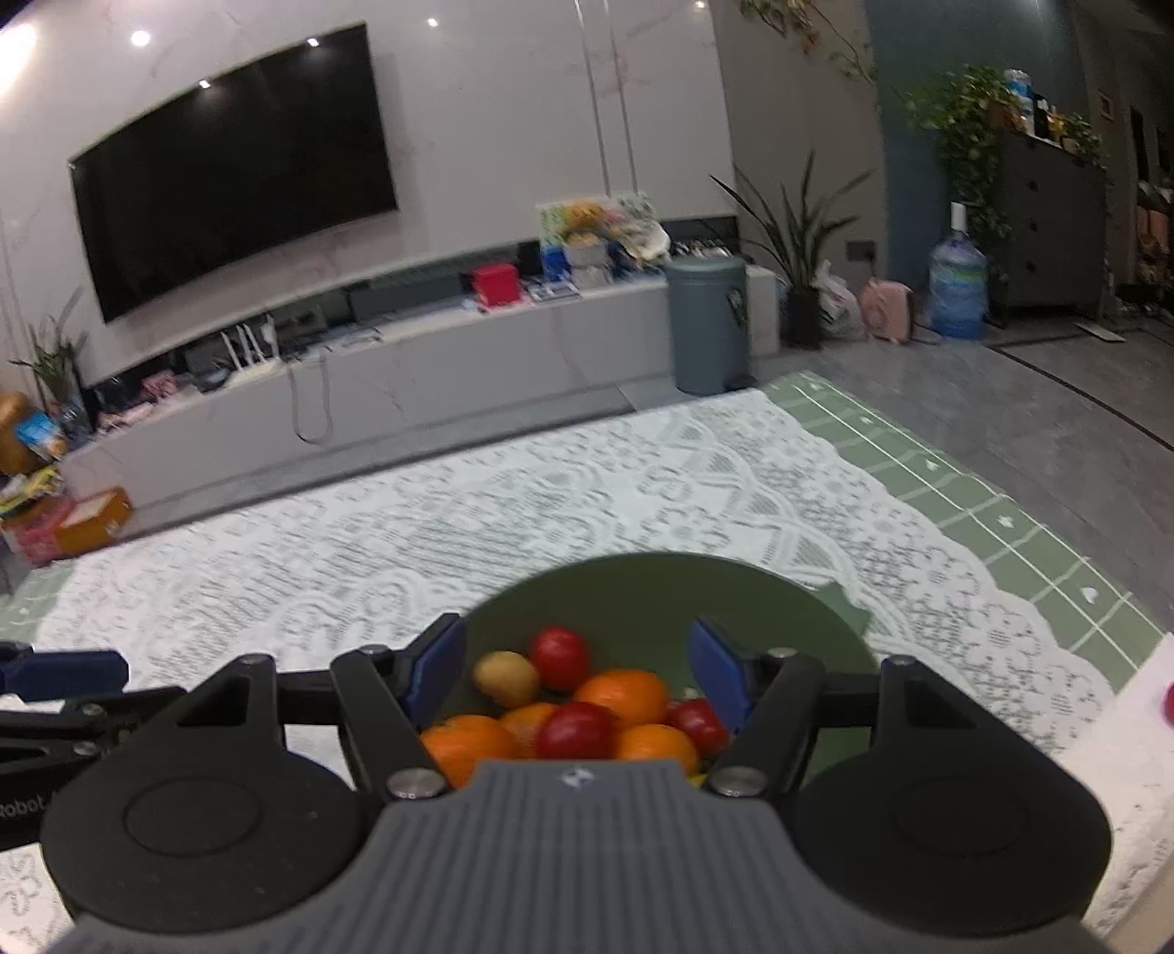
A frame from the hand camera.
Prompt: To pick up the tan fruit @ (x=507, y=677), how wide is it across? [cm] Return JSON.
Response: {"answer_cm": 3.1}

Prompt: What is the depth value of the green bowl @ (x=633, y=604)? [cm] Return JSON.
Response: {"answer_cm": 26.7}

